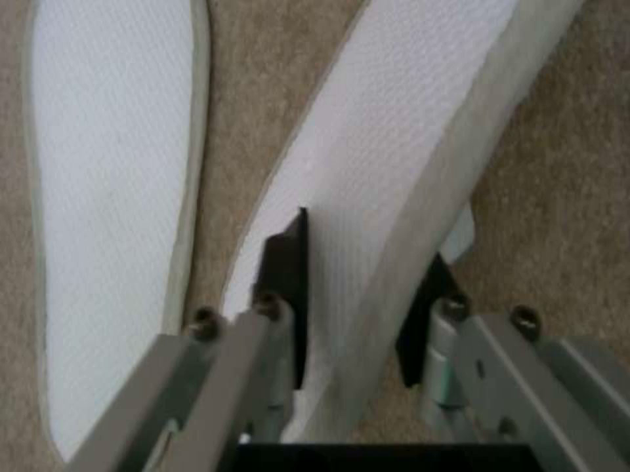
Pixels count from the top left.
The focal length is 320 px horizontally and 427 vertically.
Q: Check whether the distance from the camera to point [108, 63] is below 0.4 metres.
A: yep
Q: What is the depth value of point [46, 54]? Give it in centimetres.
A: 19 centimetres
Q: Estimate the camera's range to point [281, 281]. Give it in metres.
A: 0.09 metres
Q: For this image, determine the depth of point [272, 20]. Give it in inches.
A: 7 inches
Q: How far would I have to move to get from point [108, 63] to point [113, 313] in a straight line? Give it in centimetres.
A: 11 centimetres
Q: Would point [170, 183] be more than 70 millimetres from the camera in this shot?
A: yep
